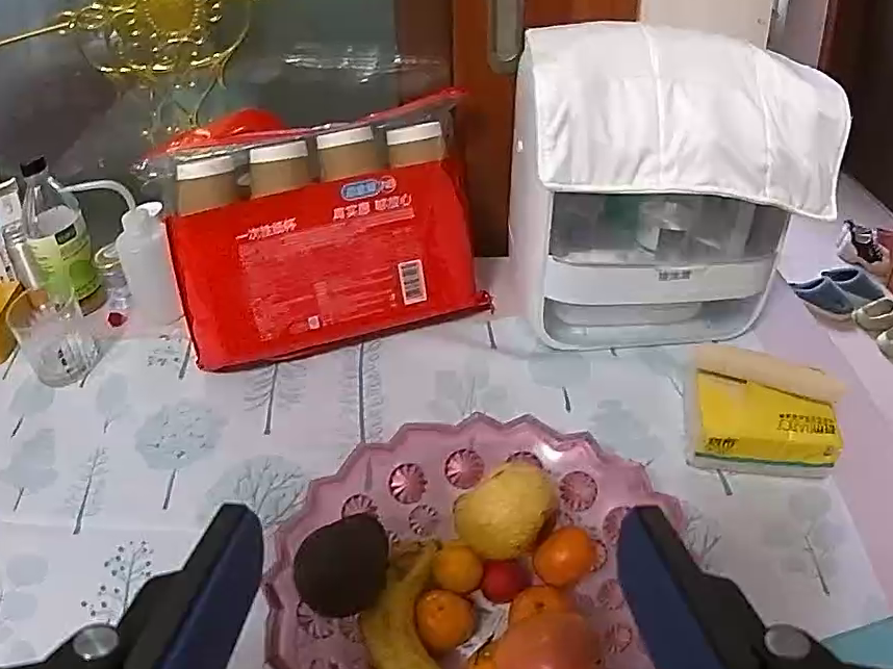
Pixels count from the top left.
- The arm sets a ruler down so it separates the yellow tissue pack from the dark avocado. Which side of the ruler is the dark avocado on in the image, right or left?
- left
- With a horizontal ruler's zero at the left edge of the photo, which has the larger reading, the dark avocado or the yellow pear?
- the yellow pear
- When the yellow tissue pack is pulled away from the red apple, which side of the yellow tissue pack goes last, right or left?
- left
